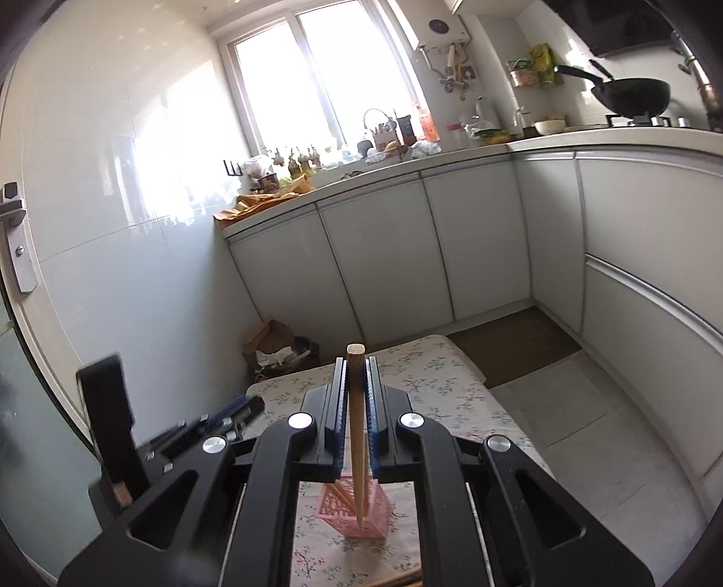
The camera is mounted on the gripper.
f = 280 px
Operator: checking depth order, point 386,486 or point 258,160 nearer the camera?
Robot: point 386,486
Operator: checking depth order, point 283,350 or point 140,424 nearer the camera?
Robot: point 140,424
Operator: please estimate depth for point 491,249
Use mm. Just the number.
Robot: 1039
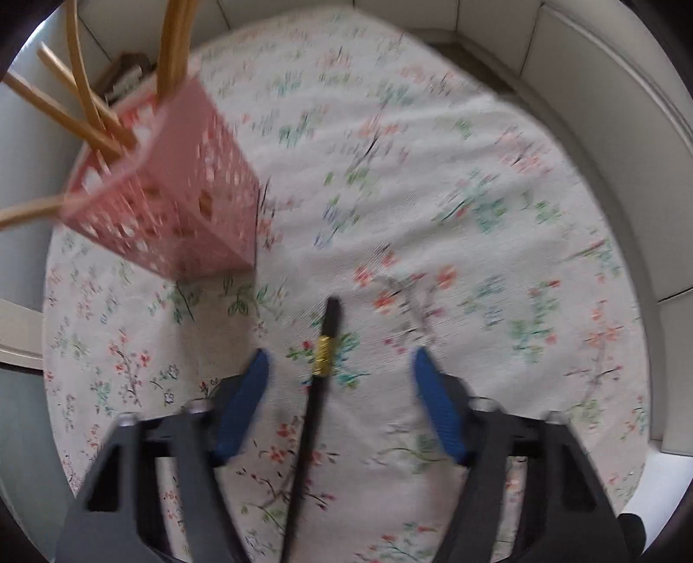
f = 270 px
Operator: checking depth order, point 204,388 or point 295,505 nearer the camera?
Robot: point 295,505
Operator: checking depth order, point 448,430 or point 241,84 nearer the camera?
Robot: point 448,430
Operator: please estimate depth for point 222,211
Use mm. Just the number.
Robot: 112
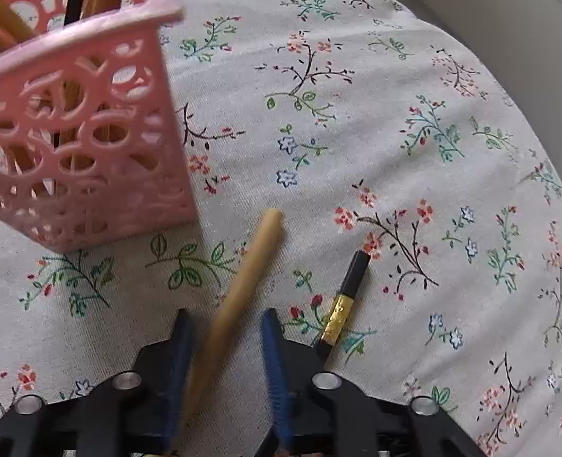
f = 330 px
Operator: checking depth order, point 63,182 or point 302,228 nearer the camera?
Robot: point 63,182
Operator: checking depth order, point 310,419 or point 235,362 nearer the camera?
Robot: point 310,419
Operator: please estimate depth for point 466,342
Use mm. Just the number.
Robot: 134
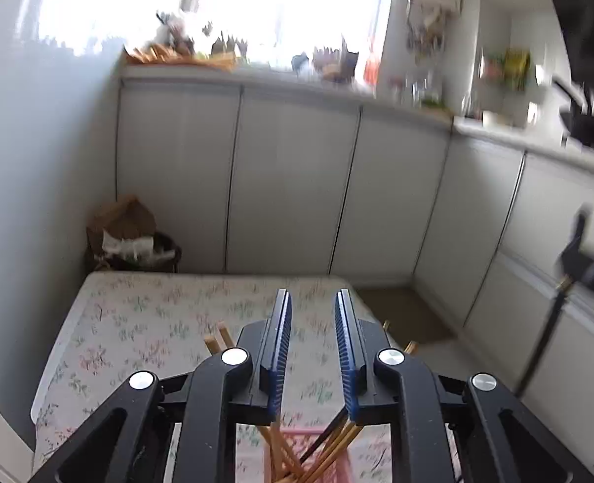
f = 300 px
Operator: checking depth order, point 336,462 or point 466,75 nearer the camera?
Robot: point 336,462
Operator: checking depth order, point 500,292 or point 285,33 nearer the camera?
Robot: point 500,292
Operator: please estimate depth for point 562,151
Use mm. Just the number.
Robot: 554
